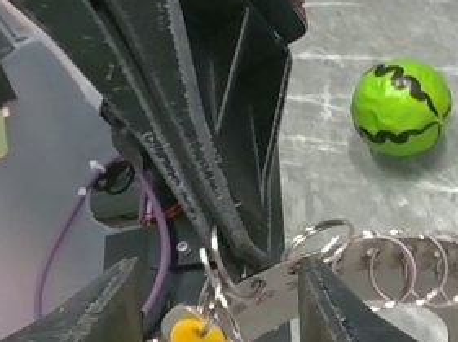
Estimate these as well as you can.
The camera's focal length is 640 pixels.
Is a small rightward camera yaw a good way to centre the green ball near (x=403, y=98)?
yes
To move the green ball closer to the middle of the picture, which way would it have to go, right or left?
left
